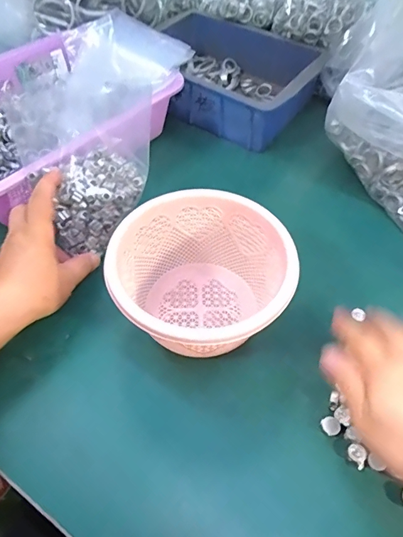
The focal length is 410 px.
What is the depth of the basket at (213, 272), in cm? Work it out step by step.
Opposite edges: (103, 272), (299, 272)
Real size ~ 17.2 cm
Apparent size = 299 - 103 = 196 px
Distance from the camera = focal length * real size / apparent size = 410 * 17.2 / 196 = 36.0 cm
